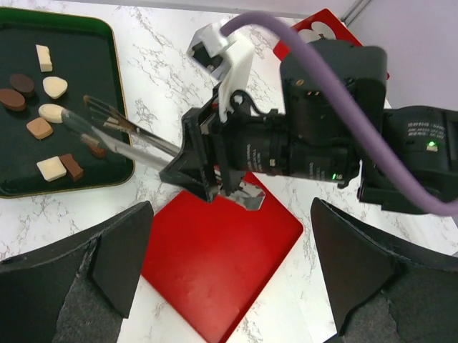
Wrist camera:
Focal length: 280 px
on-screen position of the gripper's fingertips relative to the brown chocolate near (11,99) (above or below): Below.
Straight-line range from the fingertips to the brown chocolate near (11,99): 40.8 centimeters.
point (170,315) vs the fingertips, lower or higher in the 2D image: Lower.
